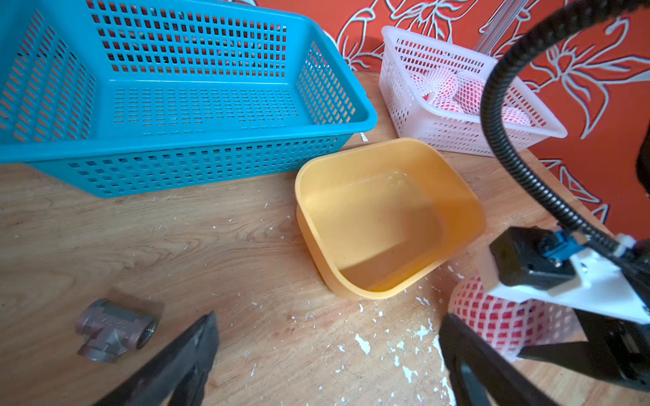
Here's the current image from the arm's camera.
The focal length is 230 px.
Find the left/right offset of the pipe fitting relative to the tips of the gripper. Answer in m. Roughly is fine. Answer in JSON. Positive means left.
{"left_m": 0.17}
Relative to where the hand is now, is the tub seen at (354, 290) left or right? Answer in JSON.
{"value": "right"}
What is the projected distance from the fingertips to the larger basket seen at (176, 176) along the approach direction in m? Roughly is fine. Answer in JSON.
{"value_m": 0.17}
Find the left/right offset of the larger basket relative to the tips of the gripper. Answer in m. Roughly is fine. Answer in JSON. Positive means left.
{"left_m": 0.16}
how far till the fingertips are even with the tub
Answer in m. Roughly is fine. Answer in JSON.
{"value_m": 0.08}
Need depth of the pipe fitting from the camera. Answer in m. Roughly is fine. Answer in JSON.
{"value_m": 0.18}
